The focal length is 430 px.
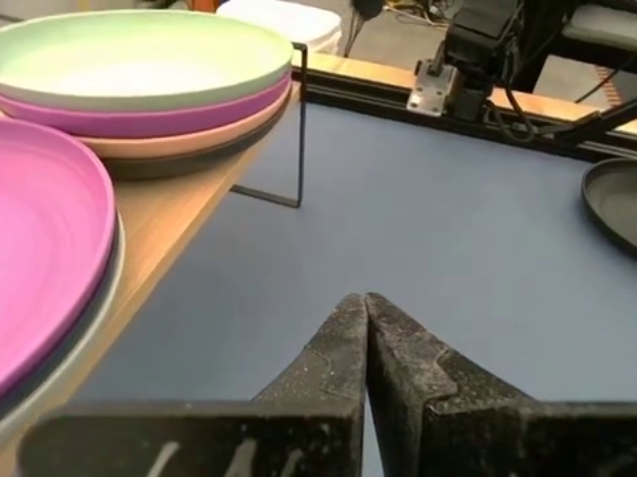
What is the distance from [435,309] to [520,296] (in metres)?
0.087

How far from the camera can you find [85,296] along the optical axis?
0.159m

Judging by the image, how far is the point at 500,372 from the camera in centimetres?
34.5

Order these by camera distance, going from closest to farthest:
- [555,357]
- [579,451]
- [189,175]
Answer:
[579,451], [189,175], [555,357]

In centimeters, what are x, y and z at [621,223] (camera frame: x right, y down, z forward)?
(34.8, -1.7, 48.3)

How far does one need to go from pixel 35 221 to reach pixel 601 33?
3.073ft

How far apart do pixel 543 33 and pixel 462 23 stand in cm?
38.9

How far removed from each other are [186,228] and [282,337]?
15.0cm

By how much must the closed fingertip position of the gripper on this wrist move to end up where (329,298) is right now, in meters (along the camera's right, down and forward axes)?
(-0.002, 0.035, 0.283)

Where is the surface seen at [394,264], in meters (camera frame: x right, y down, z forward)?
(0.075, 0.026, 0.425)

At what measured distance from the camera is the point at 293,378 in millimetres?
64

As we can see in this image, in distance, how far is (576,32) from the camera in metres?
0.781

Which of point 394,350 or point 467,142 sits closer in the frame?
point 394,350

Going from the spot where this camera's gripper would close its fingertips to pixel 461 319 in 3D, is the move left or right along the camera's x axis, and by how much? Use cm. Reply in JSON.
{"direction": "right", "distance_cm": 11.5}

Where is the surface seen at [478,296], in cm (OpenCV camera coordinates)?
(15.0, 5.4, 40.0)

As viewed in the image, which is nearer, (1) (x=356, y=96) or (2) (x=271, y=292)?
(2) (x=271, y=292)

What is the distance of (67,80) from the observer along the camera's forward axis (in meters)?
0.293

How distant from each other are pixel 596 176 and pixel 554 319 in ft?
0.791

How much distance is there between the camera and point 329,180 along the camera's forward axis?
51.4cm

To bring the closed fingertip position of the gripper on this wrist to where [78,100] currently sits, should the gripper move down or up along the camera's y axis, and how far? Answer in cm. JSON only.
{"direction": "up", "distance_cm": 9.0}

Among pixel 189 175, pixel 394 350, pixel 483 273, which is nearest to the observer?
pixel 394 350

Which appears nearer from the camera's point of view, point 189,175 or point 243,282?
point 189,175

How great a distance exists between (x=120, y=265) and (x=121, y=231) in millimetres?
20

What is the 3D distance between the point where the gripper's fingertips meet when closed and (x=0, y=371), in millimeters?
118

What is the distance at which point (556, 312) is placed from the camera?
0.391 metres

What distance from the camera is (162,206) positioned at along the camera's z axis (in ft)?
0.841

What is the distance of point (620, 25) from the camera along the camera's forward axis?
79.1 cm
